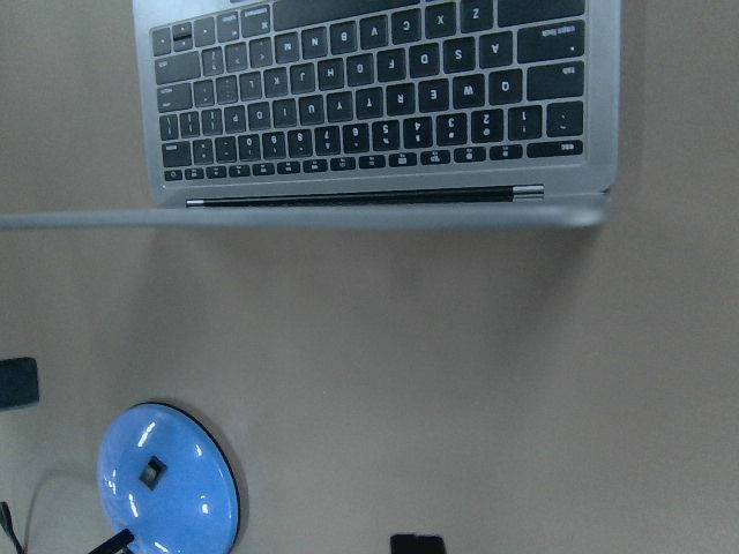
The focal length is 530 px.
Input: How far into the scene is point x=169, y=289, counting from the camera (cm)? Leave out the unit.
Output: 40.2
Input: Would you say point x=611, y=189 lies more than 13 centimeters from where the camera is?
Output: Yes
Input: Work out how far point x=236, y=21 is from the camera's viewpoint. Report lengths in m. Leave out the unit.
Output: 0.332
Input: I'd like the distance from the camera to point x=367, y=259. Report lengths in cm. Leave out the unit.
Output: 32.9
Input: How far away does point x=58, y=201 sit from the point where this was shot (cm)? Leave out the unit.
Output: 43.9
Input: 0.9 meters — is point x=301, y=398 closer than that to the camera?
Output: Yes
